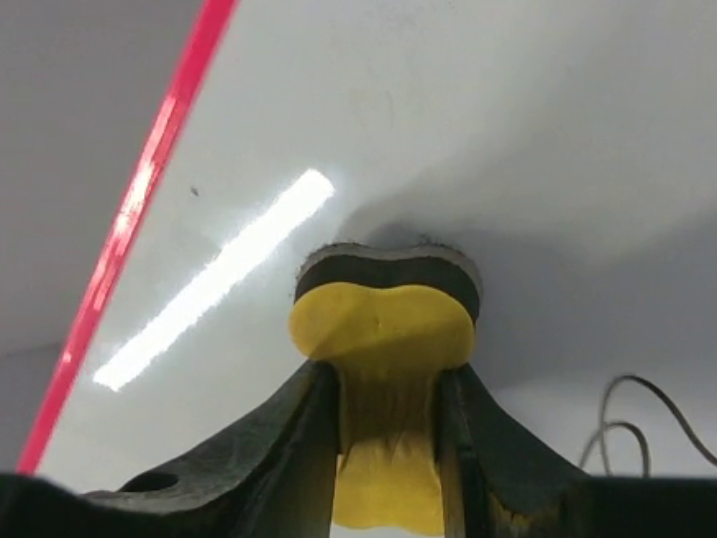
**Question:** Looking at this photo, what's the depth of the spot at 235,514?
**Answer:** 67 mm

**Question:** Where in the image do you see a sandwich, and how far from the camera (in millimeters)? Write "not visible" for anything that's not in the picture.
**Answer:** not visible

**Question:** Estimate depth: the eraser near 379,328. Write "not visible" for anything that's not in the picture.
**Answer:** 124 mm

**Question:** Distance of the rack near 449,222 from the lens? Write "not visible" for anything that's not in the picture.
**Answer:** not visible

